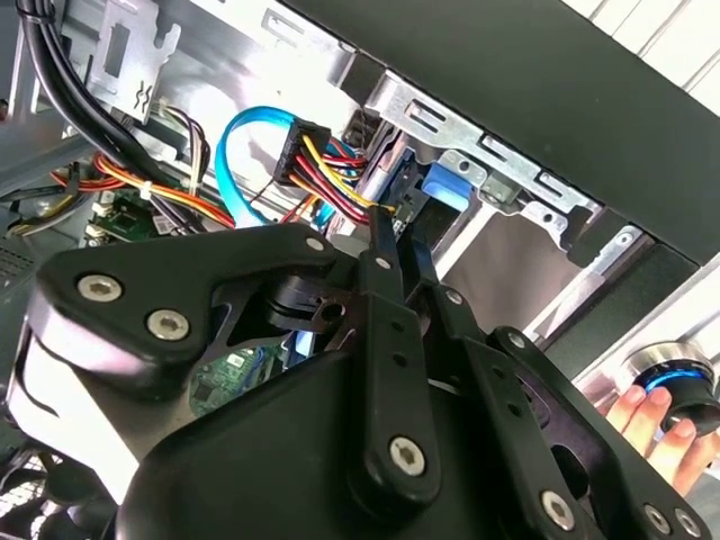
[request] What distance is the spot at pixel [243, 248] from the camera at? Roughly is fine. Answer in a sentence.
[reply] In this image, the depth of the spot at pixel [243, 248] is roughly 10 centimetres.
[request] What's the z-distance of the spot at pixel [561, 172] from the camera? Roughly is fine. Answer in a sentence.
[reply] In this image, the depth of the spot at pixel [561, 172] is roughly 13 centimetres.
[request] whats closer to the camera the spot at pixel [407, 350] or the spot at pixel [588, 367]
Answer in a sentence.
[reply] Of the spot at pixel [407, 350] and the spot at pixel [588, 367], the camera is closer to the spot at pixel [407, 350].
